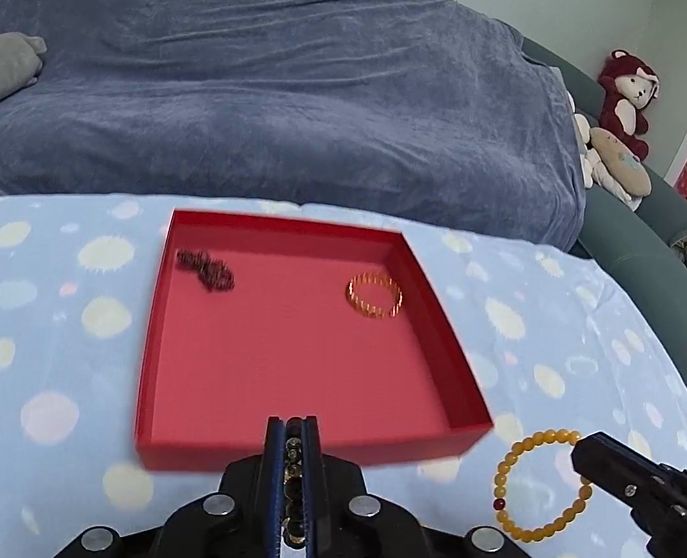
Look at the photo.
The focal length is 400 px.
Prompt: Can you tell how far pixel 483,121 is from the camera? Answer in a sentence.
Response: The depth is 124.3 centimeters.

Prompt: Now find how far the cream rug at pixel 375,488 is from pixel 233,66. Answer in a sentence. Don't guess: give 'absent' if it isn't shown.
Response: absent

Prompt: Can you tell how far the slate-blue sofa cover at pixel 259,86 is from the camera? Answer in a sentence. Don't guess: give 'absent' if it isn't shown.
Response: I'd estimate 102.7 centimeters.

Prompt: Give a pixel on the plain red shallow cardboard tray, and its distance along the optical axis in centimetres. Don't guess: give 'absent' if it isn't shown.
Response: 188,318, 31.8 centimeters

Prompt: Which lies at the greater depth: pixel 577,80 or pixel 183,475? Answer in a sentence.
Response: Pixel 577,80 is further.

